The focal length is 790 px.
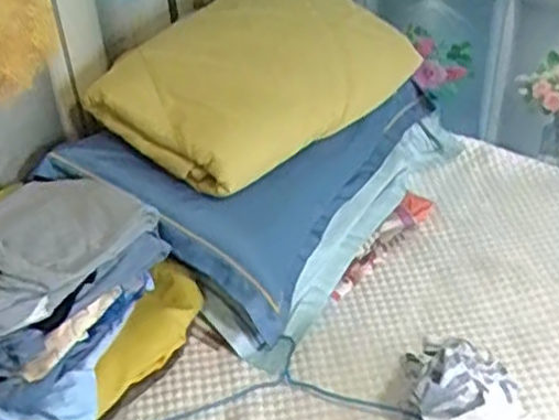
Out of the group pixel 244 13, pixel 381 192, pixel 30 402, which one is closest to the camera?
pixel 30 402

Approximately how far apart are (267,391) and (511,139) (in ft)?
2.484

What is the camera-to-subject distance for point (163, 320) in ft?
3.985

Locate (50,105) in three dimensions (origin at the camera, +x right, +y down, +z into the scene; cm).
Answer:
(-36.6, -16.7, 124.5)

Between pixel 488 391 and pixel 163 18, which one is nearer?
pixel 488 391

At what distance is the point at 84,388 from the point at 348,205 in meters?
0.566

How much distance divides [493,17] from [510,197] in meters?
0.346

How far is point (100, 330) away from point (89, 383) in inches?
3.39

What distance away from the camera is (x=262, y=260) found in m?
1.256

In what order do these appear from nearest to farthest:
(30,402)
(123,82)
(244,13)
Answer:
(30,402)
(123,82)
(244,13)

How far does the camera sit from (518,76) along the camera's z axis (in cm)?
151.7

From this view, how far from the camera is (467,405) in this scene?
104.1cm

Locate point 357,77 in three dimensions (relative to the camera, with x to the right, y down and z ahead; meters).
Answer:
(0.135, -0.231, 1.371)

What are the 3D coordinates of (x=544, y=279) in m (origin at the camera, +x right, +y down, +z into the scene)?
(0.459, 0.120, 1.370)

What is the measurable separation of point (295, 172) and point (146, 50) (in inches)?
11.88

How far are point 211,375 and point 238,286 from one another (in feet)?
0.516

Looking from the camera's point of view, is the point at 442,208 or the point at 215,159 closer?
the point at 215,159

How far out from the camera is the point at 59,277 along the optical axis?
41.00 inches

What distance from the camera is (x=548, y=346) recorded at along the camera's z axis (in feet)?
4.140

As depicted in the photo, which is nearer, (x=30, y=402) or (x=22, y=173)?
(x=30, y=402)

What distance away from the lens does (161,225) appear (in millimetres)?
1150

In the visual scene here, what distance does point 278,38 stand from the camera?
1.285 meters

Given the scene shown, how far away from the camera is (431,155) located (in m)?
1.597
